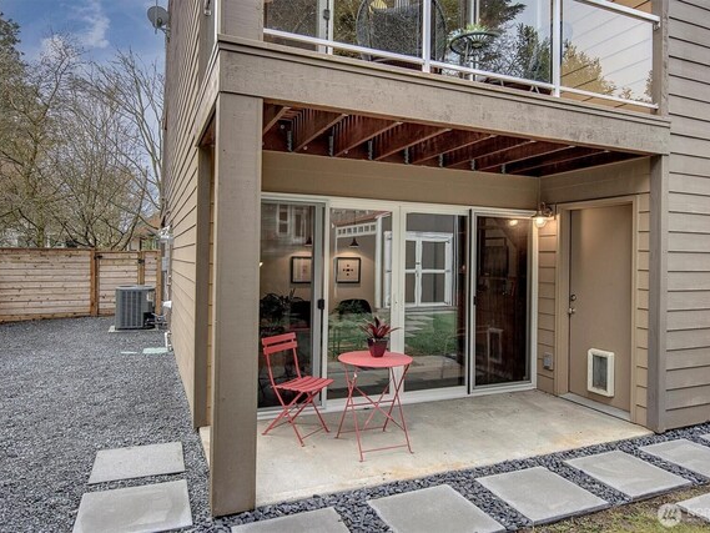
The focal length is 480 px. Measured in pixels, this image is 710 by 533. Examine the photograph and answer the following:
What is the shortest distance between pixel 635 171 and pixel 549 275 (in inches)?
56.9

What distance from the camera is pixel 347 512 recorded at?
9.12 feet

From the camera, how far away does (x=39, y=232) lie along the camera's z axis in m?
13.5

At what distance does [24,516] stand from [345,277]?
9.63ft

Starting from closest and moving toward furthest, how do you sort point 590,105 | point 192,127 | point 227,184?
point 227,184
point 590,105
point 192,127

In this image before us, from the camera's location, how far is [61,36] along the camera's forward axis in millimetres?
13822

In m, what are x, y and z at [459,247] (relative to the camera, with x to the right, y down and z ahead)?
(1.13, -0.20, 5.16)

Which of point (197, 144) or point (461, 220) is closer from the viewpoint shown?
point (197, 144)

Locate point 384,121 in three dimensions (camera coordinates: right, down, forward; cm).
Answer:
(22, -108, 358)

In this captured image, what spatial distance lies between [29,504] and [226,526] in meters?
1.24

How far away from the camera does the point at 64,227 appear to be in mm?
14203

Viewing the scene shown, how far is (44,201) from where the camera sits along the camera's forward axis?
12960 mm

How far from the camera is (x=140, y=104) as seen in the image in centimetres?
1539

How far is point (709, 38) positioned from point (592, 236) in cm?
205

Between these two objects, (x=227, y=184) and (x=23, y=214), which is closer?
(x=227, y=184)

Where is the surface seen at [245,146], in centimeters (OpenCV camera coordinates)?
(-62, -67, 274)

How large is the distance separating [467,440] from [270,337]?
189 centimetres

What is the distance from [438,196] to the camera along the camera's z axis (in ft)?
16.5

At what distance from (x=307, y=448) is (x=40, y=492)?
172 centimetres

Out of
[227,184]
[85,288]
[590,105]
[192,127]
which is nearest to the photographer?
[227,184]

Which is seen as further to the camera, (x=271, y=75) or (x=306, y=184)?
(x=306, y=184)

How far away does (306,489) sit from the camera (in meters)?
3.08

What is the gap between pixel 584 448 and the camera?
3.72m
